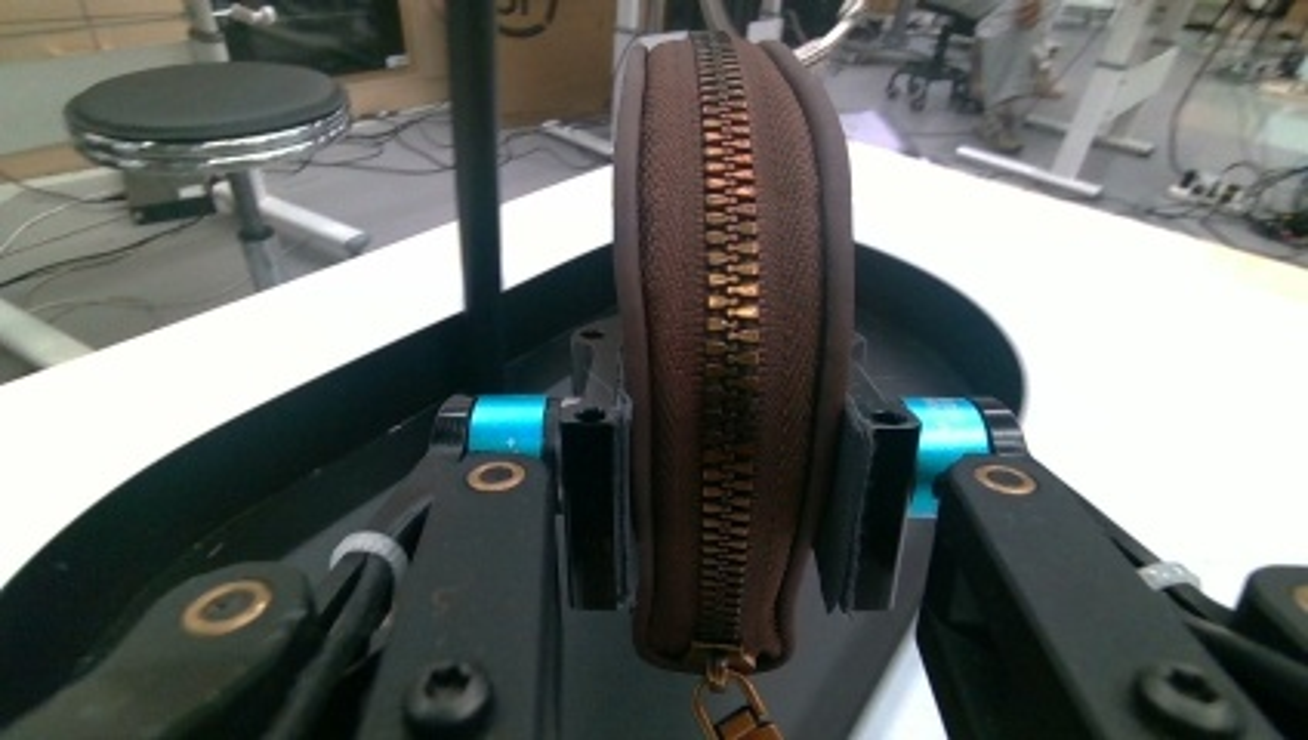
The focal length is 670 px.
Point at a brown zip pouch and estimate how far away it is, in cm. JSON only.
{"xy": [732, 248], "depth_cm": 7.9}
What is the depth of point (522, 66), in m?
2.27
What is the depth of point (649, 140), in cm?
8.2
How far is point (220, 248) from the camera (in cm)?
158.3
